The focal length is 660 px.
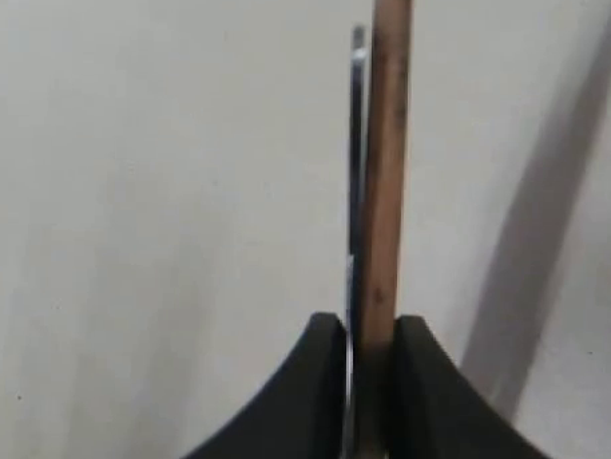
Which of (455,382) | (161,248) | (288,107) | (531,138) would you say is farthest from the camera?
(161,248)

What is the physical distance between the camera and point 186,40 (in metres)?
0.206

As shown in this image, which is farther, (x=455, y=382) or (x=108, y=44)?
(x=108, y=44)

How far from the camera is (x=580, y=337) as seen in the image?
137mm

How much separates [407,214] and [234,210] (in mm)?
61

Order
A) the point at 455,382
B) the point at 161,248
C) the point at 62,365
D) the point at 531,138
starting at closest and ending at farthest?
the point at 455,382 → the point at 531,138 → the point at 161,248 → the point at 62,365

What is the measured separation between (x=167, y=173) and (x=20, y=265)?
0.345 ft

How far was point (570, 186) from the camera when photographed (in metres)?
0.135

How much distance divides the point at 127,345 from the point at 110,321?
12 mm

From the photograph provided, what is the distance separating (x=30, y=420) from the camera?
294 millimetres

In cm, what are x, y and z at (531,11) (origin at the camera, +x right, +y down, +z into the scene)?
(4.8, -4.6, 13.6)

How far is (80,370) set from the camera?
264 millimetres

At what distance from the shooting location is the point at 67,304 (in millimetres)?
266

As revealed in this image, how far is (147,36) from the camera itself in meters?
0.218

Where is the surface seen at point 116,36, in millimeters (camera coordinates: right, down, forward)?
(-64, -66, 228)

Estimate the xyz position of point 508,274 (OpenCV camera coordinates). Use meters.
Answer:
(0.045, 0.010, 0.146)

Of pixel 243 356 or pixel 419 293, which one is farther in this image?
pixel 243 356

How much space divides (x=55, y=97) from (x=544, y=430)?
0.208 meters

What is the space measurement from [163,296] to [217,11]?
0.310 ft

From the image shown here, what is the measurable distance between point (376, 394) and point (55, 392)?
215mm

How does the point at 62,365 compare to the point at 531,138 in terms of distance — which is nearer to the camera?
the point at 531,138

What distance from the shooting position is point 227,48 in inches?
7.66

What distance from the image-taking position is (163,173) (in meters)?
0.219
